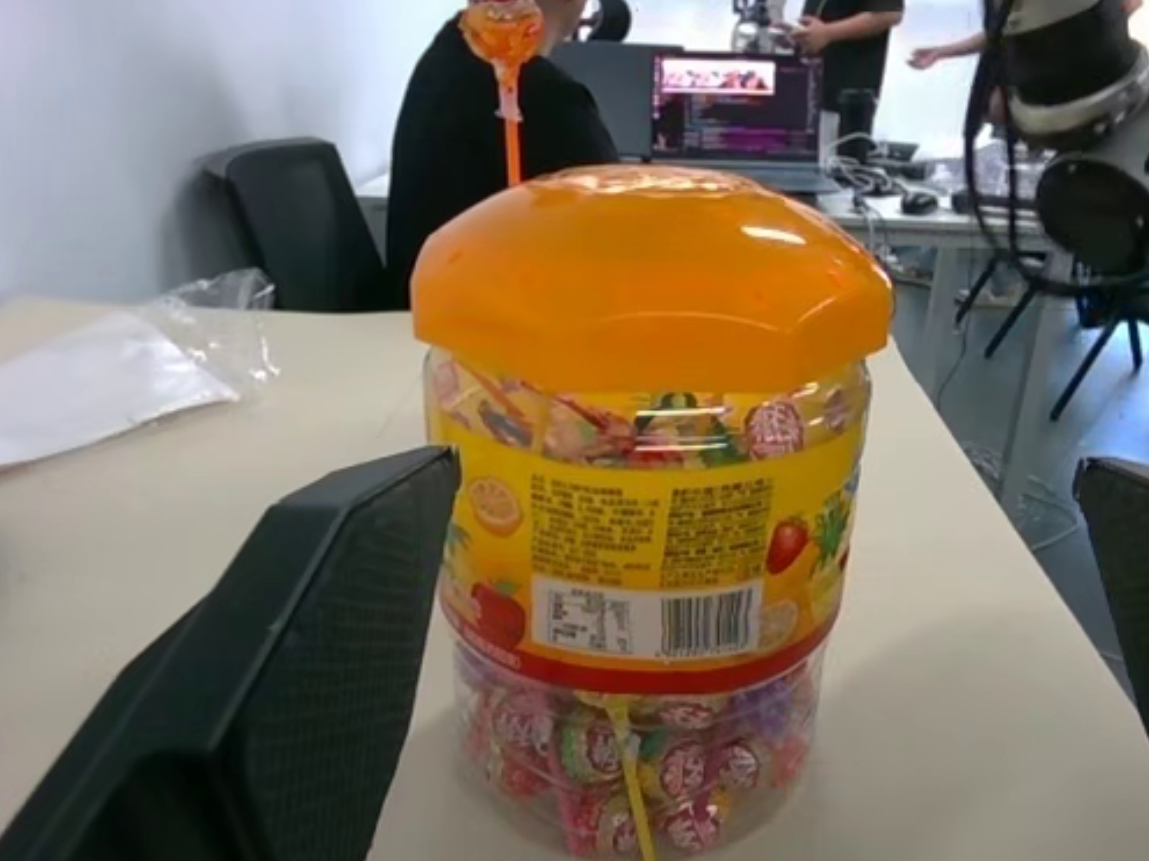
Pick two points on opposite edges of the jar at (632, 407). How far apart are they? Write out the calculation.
True span ~ 21.2 cm
Edge pixels: (559, 844), (672, 171)
Span in pixels = sqrt((672 - 559)**2 + (844 - 171)**2) = 682 px
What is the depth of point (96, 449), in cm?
52.4
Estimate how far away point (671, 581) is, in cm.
23.8
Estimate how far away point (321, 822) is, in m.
0.067
